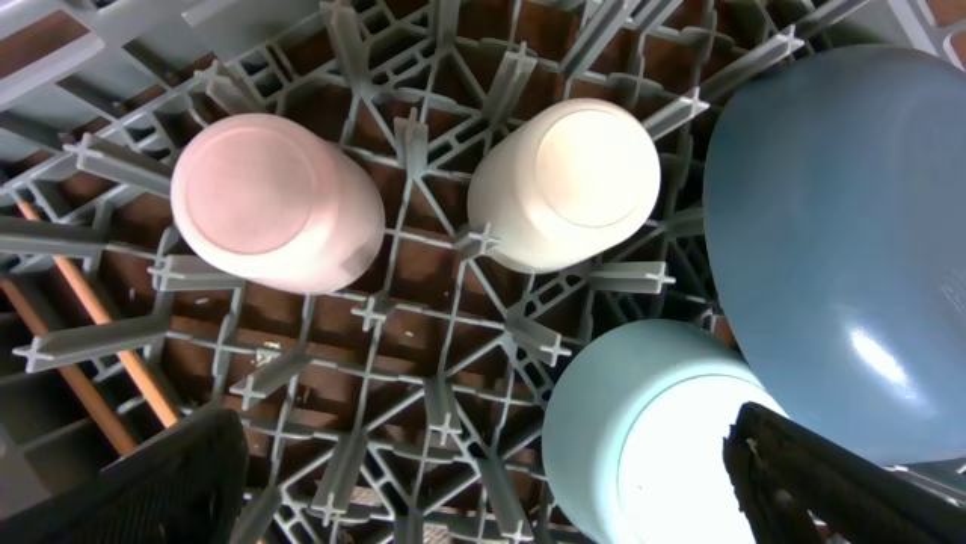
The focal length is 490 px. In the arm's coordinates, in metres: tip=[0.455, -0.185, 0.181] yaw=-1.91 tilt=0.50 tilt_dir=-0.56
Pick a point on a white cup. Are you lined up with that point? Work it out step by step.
White cup: at (565, 186)
Spot straight below the gripper: (441, 353)
Gap right in the image ≈ 0.040 m
Gap up in the image ≈ 0.070 m
Image right, in the arm's axes = (cos(yaw), sin(yaw)) = (cos(-1.91), sin(-1.91)) = (-0.333, -0.943)
Image up, in the arm's axes = (-sin(yaw), cos(yaw)) = (0.943, -0.333)
Move = gap right × image right + gap up × image up = 0.040 × (-0.333, -0.943) + 0.070 × (0.943, -0.333) = (0.053, -0.061) m
Goal = tip + move = (0.455, -0.185) + (0.053, -0.061) = (0.508, -0.246) m
Length of the move = √(0.053² + (-0.061)²) = 0.081 m
Lined up (within 0.02 m)? 0.081 ≥ 0.02, so no
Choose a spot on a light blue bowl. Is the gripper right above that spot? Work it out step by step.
Light blue bowl: at (836, 165)
Spot straight below the gripper: (441, 353)
Gap right in the image ≈ 0.146 m
Gap up in the image ≈ 0.082 m
Image right, in the arm's axes = (cos(yaw), sin(yaw)) = (cos(-1.91), sin(-1.91)) = (-0.333, -0.943)
Image up, in the arm's axes = (-sin(yaw), cos(yaw)) = (0.943, -0.333)
Move = gap right × image right + gap up × image up = 0.146 × (-0.333, -0.943) + 0.082 × (0.943, -0.333) = (0.029, -0.165) m
Goal = tip + move = (0.455, -0.185) + (0.029, -0.165) = (0.484, -0.350) m
Length of the move = √(0.029² + (-0.165)²) = 0.168 m
Lined up (within 0.02 m)? 0.168 ≥ 0.02, so no
